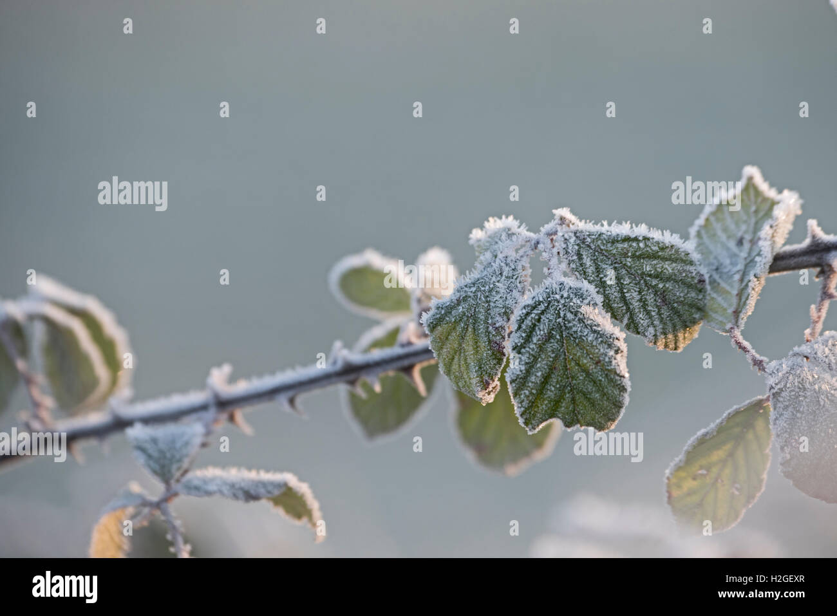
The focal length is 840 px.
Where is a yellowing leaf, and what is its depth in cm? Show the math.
Position in the image: (722, 470)
Opposite edges: (686, 524), (766, 399)
Span in the image = √((766 - 686)² + (524 - 399)²) = 148 px
Real span ≈ 3.7 cm
Depth = focal length × real span / span in the image = 840 × 3.7 / 148 = 21.0 cm
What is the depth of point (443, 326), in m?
0.183
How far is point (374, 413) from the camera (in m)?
0.298
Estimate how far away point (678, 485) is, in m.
0.208
